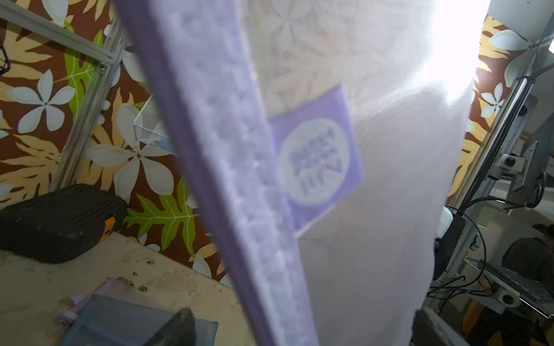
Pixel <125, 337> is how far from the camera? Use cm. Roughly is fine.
Maybe 46 cm.
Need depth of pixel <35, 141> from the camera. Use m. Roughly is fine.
Approximately 0.69 m.
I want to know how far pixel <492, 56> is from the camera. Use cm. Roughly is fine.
65 cm.
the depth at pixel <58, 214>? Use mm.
I'd estimate 589 mm.
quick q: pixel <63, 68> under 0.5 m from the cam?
No.
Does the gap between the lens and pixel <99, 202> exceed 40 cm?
Yes.
